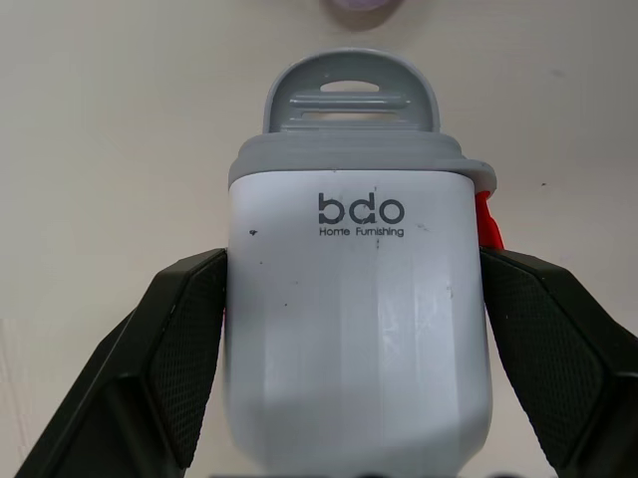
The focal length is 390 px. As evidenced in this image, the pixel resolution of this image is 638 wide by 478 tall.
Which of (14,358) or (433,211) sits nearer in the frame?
(433,211)

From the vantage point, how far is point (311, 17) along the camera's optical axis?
0.166 metres

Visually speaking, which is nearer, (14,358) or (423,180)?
(423,180)

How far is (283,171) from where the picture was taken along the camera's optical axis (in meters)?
0.092

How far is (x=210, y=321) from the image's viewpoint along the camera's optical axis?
87 mm

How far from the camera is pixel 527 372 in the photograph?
0.078 m

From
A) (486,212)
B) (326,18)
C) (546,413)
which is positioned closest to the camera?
(546,413)

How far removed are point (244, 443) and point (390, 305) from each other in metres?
0.042

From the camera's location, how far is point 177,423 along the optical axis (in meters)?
0.068

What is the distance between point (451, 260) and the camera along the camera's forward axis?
8.8 centimetres

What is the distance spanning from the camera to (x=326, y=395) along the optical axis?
80 millimetres

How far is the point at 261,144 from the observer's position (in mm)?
95

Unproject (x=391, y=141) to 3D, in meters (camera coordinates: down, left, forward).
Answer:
(-0.023, -0.017, 0.094)

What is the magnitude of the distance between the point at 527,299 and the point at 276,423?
0.057 meters

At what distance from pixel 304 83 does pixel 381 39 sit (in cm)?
7.3

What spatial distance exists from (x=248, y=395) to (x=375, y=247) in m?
0.042

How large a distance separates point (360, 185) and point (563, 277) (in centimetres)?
4.5

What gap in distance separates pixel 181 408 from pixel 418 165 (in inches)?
2.81

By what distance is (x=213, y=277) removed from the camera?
0.089 meters

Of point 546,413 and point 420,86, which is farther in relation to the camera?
point 420,86

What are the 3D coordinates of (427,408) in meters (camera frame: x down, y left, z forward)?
(0.035, -0.022, 0.080)

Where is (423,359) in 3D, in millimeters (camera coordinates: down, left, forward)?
(26, -22, 82)

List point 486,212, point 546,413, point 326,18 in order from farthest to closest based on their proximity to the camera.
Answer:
point 326,18 → point 486,212 → point 546,413
